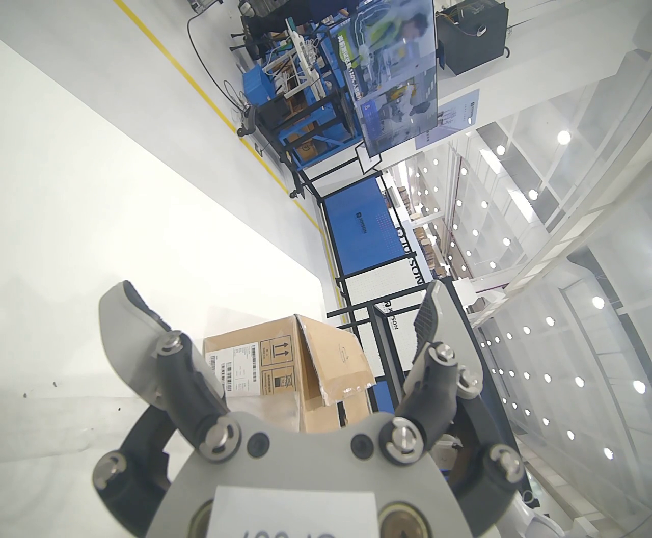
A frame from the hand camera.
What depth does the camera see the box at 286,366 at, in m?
0.279 m

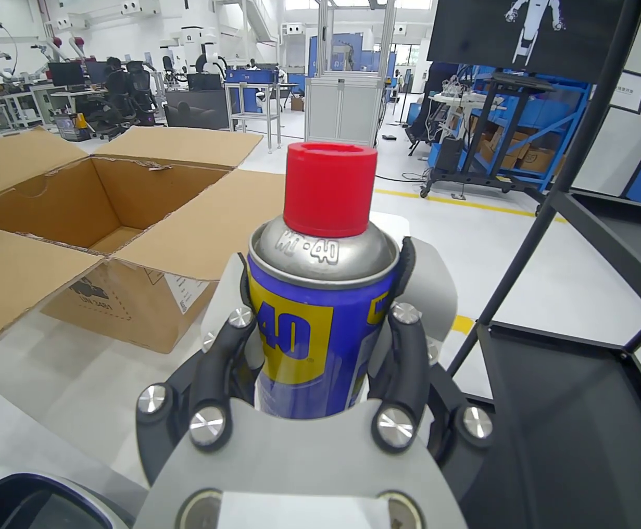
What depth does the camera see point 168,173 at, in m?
0.398 m

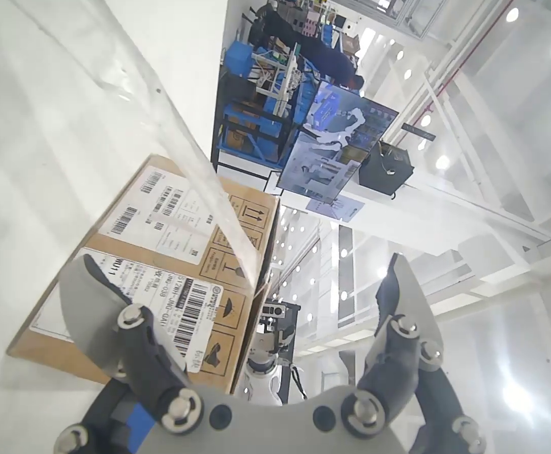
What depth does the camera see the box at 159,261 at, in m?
0.218 m

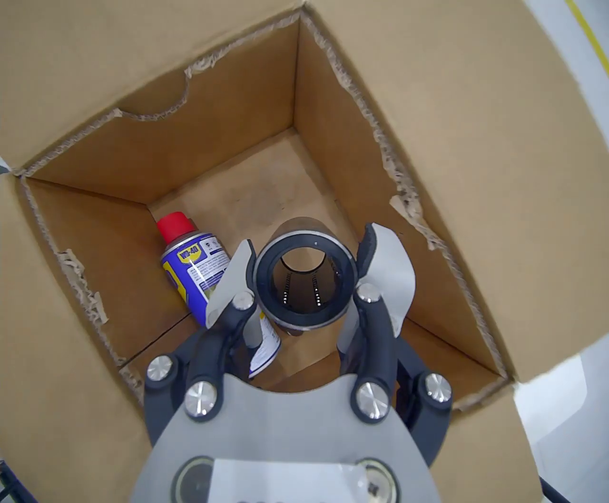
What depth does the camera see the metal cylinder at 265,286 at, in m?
0.103 m

